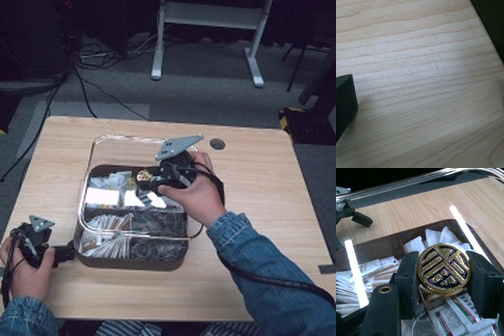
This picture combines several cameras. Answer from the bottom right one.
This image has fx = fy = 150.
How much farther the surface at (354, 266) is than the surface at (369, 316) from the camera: 211 mm.
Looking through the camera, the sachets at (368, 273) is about 252 mm away.
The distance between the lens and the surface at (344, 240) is 345 mm.
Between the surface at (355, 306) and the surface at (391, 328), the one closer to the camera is the surface at (391, 328).
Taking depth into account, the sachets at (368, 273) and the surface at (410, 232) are 99 mm apart.
